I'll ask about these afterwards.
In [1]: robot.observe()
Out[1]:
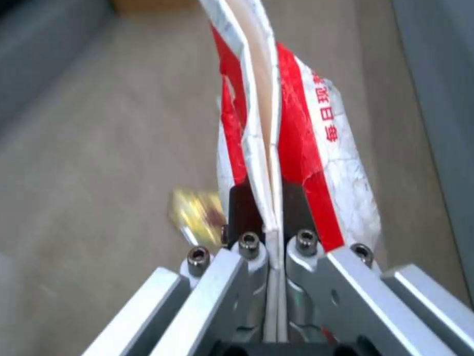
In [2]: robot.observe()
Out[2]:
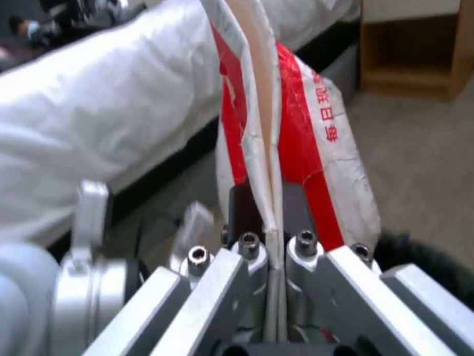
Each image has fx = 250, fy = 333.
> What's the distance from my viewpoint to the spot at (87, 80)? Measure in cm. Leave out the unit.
61.9
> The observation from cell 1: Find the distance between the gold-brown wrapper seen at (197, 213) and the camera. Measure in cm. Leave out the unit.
53.0
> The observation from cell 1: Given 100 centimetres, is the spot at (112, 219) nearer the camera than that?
yep
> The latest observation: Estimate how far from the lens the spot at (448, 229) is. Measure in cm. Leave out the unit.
67.5
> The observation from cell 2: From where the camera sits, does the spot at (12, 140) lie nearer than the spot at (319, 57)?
yep
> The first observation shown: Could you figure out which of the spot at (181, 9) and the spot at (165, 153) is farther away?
spot at (181, 9)
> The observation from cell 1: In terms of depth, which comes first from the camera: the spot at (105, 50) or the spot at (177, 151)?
spot at (177, 151)
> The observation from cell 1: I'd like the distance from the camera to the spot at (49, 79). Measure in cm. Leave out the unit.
92.8
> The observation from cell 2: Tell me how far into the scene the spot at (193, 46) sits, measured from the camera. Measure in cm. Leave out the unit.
74.8
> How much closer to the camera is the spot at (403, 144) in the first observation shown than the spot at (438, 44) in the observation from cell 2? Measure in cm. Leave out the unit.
65.1
